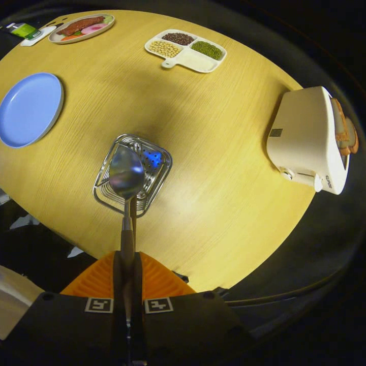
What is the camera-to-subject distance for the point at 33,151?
0.240m

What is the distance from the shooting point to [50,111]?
22.8 cm

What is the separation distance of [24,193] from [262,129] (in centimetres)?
55.2

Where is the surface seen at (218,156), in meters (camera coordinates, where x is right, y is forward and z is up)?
(0.065, 0.298, 0.054)

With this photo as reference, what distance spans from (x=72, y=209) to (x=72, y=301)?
28.3cm

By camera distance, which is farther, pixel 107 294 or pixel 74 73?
pixel 74 73

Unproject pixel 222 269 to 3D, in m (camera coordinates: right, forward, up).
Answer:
(0.112, 0.341, -0.227)

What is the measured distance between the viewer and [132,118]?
268mm

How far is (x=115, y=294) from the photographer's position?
0.067 metres

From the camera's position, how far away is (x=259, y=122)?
0.306 metres

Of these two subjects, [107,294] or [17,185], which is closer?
[107,294]

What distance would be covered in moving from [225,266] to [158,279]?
1.039ft

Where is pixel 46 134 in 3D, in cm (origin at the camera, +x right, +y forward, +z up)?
(-26.4, 24.0, 12.2)

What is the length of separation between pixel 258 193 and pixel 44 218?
1.528 ft

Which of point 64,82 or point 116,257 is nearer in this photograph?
point 116,257

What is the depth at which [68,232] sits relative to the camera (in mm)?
280

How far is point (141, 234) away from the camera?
0.295 metres

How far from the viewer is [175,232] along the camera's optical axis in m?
0.306

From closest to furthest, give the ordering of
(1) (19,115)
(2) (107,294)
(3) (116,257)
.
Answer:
1. (2) (107,294)
2. (3) (116,257)
3. (1) (19,115)

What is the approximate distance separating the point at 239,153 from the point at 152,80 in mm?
228

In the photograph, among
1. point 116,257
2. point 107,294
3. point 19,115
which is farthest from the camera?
point 19,115

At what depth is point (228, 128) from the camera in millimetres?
295

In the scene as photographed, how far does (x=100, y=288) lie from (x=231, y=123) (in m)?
0.333
